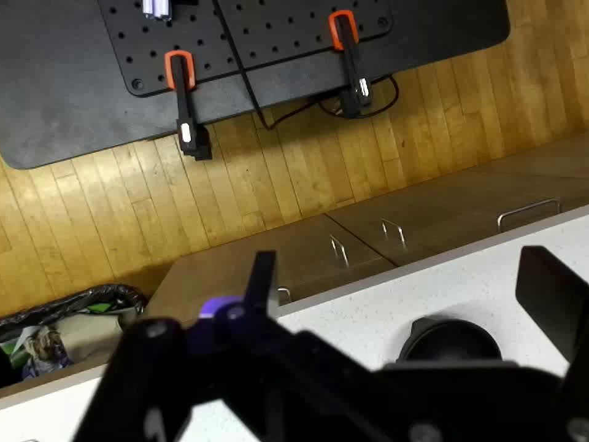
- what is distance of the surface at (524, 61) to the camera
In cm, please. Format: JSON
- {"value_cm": 140.7}
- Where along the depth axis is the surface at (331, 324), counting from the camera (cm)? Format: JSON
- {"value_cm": 53.1}
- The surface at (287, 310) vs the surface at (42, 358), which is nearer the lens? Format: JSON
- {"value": "surface at (287, 310)"}
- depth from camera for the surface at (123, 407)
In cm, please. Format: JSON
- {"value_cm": 8.6}
